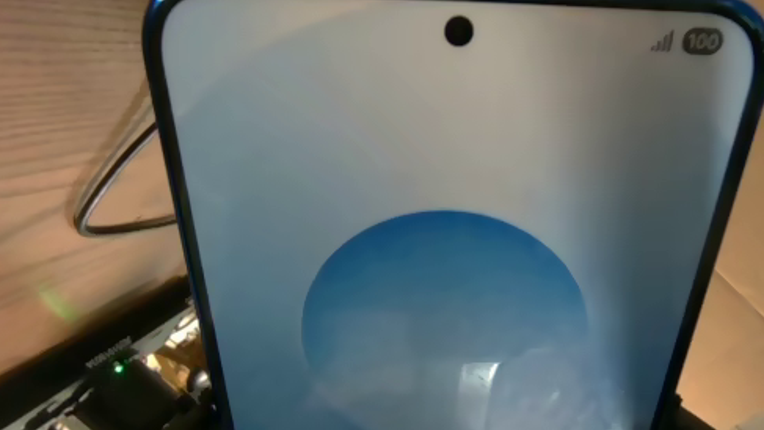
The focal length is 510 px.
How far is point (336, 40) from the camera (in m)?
0.07
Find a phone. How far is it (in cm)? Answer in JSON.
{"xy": [457, 146], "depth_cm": 7.2}
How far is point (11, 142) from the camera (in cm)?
19.8
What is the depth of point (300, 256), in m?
0.08
